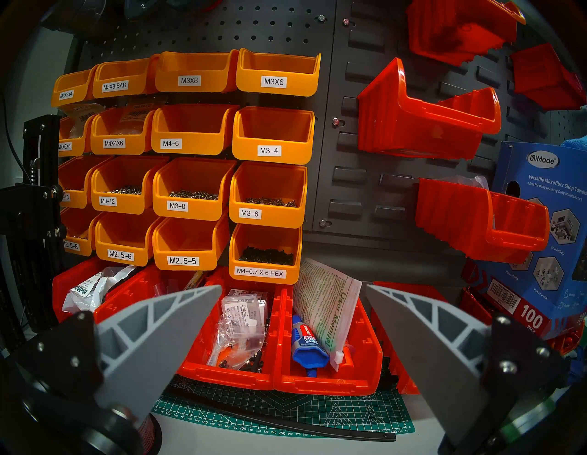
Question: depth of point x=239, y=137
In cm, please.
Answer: approx. 24.5 cm

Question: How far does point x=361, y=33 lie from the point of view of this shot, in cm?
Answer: approx. 27.7 cm

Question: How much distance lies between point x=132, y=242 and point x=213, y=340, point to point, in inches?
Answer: approx. 7.9 in

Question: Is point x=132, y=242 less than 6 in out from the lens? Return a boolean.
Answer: false

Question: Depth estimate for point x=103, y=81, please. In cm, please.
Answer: approx. 22.5 cm

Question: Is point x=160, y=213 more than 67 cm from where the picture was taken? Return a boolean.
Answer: false

